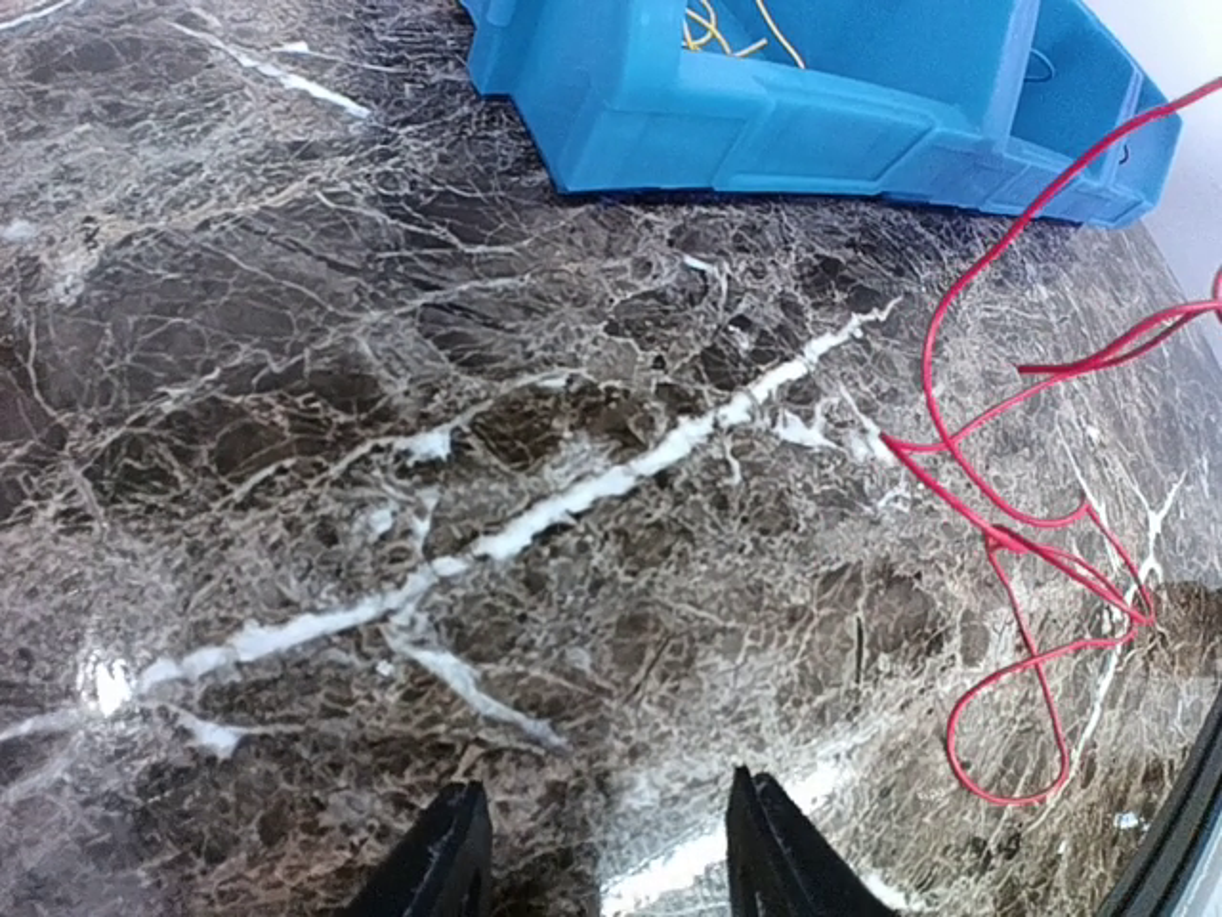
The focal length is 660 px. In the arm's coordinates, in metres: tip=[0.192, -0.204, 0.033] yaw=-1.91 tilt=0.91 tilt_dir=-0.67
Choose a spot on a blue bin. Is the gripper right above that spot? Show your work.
Blue bin: at (961, 104)
Spot straight below the gripper: (560, 797)
Gap right in the image ≈ 0.113 m
Gap up in the image ≈ 0.187 m
Image right, in the arm's axes = (cos(yaw), sin(yaw)) = (cos(-1.91), sin(-1.91)) = (-0.333, -0.943)
Image up, in the arm's axes = (-sin(yaw), cos(yaw)) = (0.943, -0.333)
Move = gap right × image right + gap up × image up = 0.113 × (-0.333, -0.943) + 0.187 × (0.943, -0.333) = (0.139, -0.169) m
New position = tip + move = (0.192, -0.204) + (0.139, -0.169) = (0.331, -0.373) m
Length of the move = √(0.139² + (-0.169)²) = 0.219 m
Lined up (within 0.02 m)? 0.219 ≥ 0.02, so no
